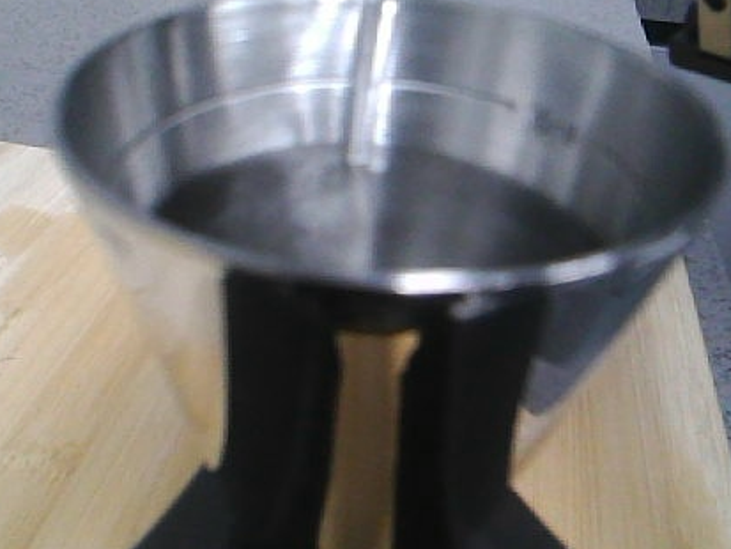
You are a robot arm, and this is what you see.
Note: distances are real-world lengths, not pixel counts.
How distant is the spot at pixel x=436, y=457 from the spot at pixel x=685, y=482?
Looks like 7.1 inches.

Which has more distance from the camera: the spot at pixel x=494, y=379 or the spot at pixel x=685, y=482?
I think the spot at pixel x=685, y=482.

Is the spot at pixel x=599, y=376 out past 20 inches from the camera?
No.

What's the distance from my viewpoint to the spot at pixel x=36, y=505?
Around 8.1 inches.

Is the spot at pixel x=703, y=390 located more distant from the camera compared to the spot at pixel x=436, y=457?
Yes.

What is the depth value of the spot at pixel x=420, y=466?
It's roughly 2.6 inches from the lens.

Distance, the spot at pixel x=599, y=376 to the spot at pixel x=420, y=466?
Approximately 7.9 inches.

